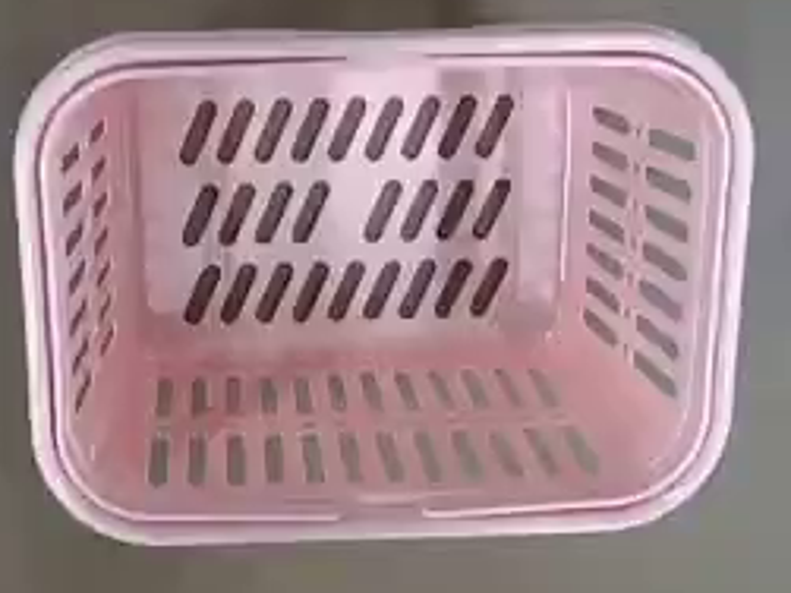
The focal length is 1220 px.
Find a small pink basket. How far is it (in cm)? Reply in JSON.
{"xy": [360, 285], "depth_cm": 62.0}
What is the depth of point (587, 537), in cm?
65.7
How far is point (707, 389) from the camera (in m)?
0.485
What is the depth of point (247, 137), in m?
0.601
